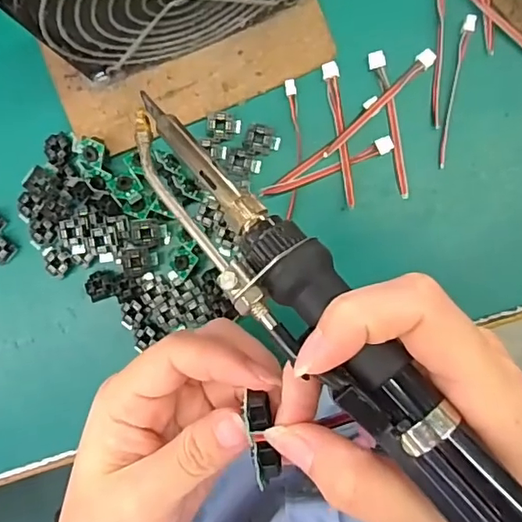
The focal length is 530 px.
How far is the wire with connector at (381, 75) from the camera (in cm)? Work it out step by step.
Edges: (374, 51), (406, 199)
True span: about 7.9 cm
Span in the image = sqrt((406 - 374)^2 + (199 - 51)^2) = 151 px
Depth = focal length * true span / span in the image = 530 * 7.9 / 151 = 27.7 cm
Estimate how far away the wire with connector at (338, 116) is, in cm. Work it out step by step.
Edges: (328, 61), (347, 206)
True span: about 7.6 cm
Span in the image = sqrt((347 - 328)^2 + (206 - 61)^2) = 146 px
Depth = focal length * true span / span in the image = 530 * 7.6 / 146 = 27.6 cm
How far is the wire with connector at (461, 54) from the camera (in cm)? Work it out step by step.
Edges: (474, 14), (439, 168)
True span: about 8.0 cm
Span in the image = sqrt((474 - 439)^2 + (168 - 14)^2) = 158 px
Depth = focal length * true span / span in the image = 530 * 8.0 / 158 = 26.8 cm
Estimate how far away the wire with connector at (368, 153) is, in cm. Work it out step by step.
Edges: (259, 194), (392, 142)
True span: about 7.5 cm
Span in the image = sqrt((392 - 259)^2 + (194 - 142)^2) = 143 px
Depth = focal length * true span / span in the image = 530 * 7.5 / 143 = 27.8 cm
